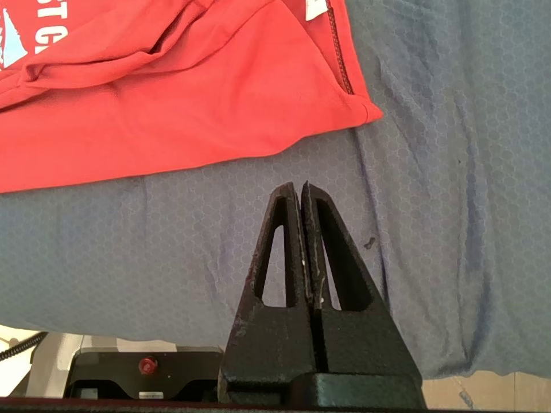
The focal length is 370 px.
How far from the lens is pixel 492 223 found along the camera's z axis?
0.806 ft

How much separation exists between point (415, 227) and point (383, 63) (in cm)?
11.3

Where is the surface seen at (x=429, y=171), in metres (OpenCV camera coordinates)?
(0.102, -0.023, 0.247)

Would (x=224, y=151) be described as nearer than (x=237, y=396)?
No

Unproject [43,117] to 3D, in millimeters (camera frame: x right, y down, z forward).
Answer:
(-172, -66, 268)

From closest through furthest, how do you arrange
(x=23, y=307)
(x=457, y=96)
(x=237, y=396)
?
(x=237, y=396) < (x=457, y=96) < (x=23, y=307)

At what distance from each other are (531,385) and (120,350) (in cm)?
81.2

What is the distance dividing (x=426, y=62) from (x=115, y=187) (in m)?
0.235

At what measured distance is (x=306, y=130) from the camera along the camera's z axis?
24.1 centimetres

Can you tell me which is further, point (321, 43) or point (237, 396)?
point (321, 43)

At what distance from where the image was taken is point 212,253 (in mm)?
270

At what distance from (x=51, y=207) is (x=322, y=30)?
0.237 m

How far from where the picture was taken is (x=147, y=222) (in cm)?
27.2

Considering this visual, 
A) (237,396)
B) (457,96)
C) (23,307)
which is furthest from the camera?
(23,307)

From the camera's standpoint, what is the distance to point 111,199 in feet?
0.896

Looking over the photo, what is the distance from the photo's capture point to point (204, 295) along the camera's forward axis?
0.907 feet

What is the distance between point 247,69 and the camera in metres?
0.252

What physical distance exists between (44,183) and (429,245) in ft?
0.924

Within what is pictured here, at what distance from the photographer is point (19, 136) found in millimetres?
269

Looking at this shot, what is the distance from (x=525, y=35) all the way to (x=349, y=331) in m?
0.262

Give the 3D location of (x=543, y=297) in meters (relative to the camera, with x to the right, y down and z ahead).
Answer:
(0.177, 0.060, 0.244)

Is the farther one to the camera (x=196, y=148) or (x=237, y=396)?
(x=196, y=148)

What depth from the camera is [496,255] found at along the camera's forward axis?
0.246 m
